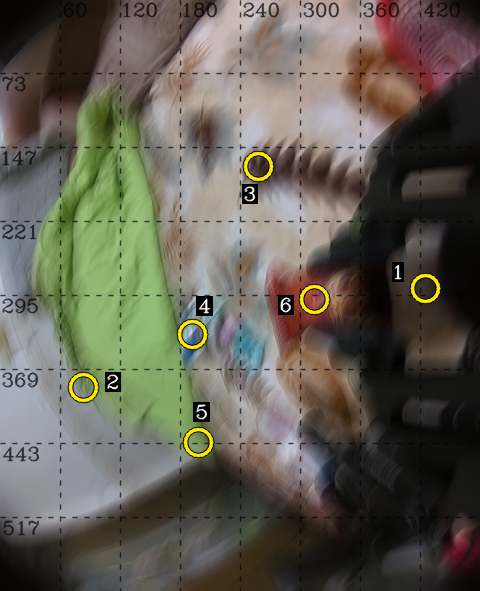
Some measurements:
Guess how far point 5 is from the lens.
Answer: 67.3 centimeters
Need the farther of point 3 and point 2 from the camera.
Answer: point 2
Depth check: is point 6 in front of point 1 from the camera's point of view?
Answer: yes
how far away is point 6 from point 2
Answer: 90.2 centimeters
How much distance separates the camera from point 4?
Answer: 37.2 centimeters
